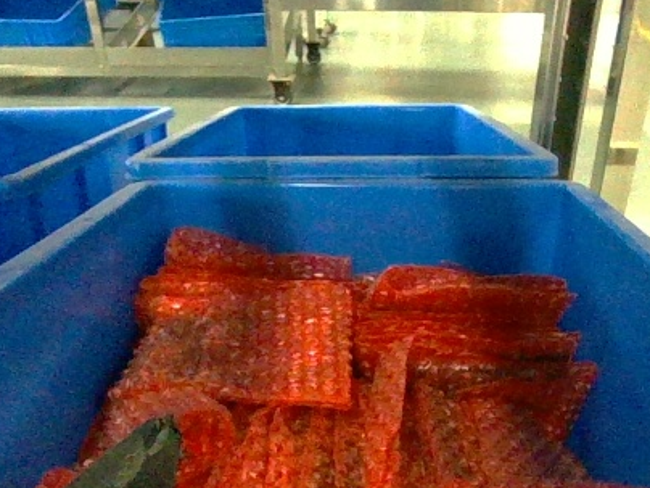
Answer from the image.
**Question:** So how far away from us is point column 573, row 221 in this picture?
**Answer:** That's 46.2 centimetres.

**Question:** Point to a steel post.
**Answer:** column 576, row 34

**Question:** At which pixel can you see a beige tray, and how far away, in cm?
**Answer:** I don't see a beige tray.

